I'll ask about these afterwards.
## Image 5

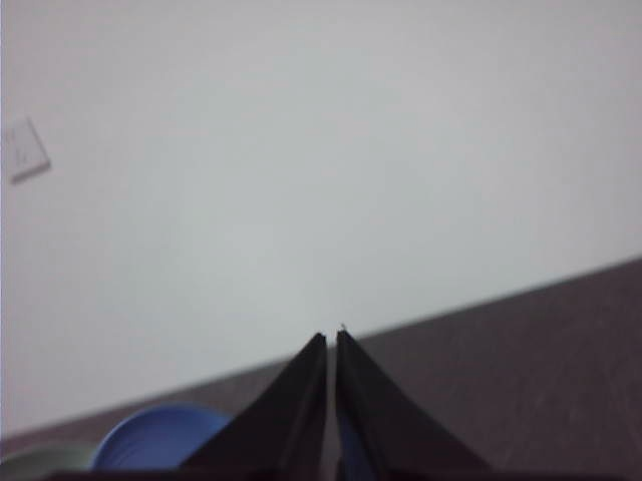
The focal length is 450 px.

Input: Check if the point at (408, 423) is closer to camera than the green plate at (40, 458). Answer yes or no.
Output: Yes.
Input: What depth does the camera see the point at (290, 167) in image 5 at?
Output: 75.5 cm.
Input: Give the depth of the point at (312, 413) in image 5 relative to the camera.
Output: 9.2 cm.
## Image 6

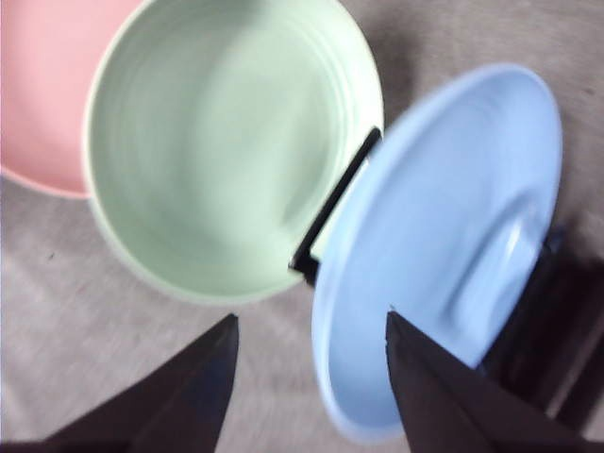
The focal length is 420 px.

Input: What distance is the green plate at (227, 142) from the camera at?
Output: 27.1 cm.
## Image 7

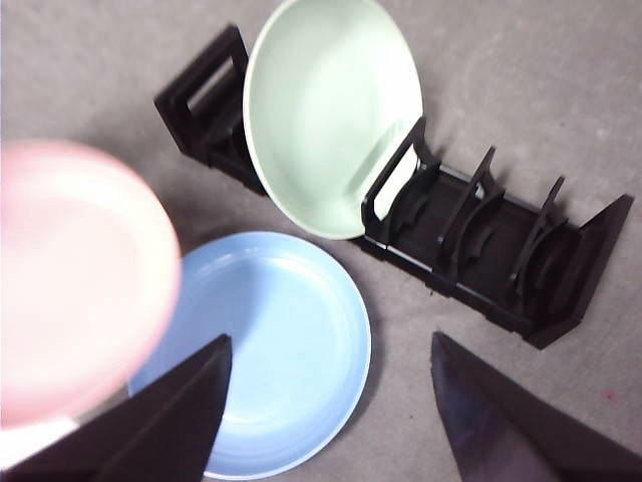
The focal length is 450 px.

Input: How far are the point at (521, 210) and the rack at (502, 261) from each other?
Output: 5.4 cm.
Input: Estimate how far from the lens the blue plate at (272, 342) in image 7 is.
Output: 39.0 cm.
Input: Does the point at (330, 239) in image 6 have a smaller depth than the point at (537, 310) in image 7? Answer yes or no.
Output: Yes.
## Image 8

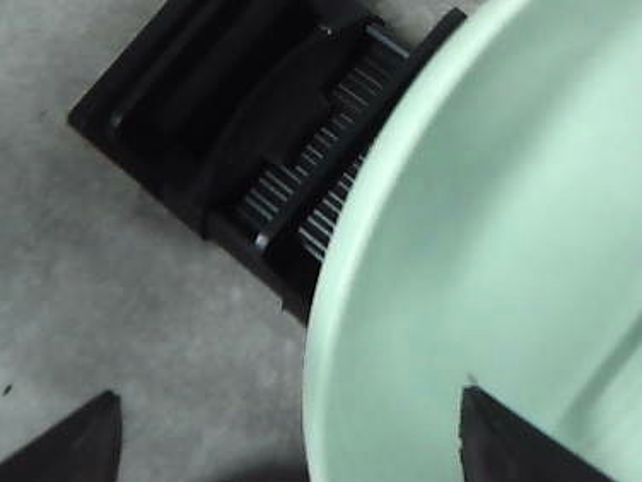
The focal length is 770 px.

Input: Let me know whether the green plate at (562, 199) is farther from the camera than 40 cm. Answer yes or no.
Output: No.
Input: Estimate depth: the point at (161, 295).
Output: 31.9 cm.
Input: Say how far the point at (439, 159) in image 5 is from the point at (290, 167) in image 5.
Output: 24.2 cm.
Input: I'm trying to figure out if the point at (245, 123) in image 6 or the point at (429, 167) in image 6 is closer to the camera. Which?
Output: The point at (429, 167) in image 6.
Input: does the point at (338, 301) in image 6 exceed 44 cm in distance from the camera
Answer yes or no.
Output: No.
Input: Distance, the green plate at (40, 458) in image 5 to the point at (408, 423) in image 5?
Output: 46.6 cm.
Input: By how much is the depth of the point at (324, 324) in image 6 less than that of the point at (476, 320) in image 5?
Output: 53.0 cm.
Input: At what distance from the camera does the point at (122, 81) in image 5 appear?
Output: 76.1 cm.
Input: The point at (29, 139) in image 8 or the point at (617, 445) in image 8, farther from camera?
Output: The point at (29, 139) in image 8.
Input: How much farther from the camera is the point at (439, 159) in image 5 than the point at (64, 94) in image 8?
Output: 37.7 cm.
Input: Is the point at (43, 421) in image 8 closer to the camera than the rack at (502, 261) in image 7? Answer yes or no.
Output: Yes.
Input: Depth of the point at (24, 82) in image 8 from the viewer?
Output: 34.9 cm.
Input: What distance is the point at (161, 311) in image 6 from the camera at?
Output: 34.8 cm.
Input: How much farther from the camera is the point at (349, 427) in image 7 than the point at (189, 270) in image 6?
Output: 9.8 cm.
